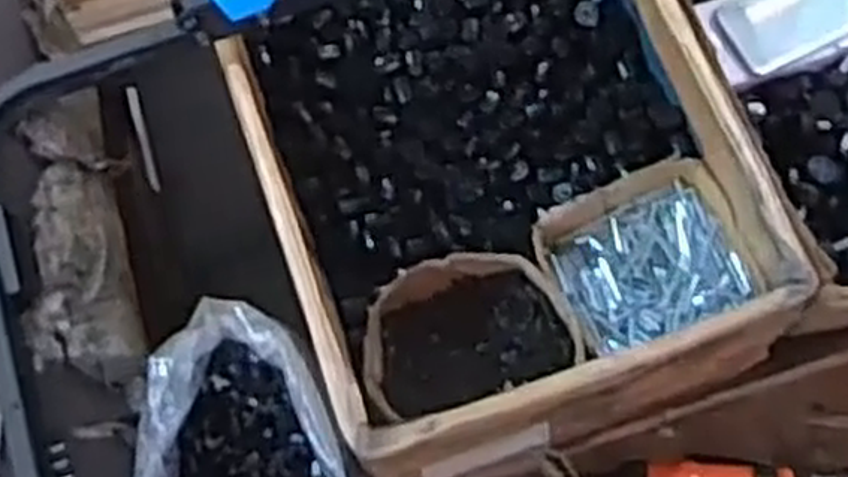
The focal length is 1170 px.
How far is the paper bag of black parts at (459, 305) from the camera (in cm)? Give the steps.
Opposite edges: (362, 378), (566, 304)
Real size ≈ 17.6 cm
Size in pixels = √((566 − 362)² + (378 − 304)²) = 217 px
Distance = focal length × real size ÷ size in pixels = 1170 × 17.6 ÷ 217 = 94.9 cm
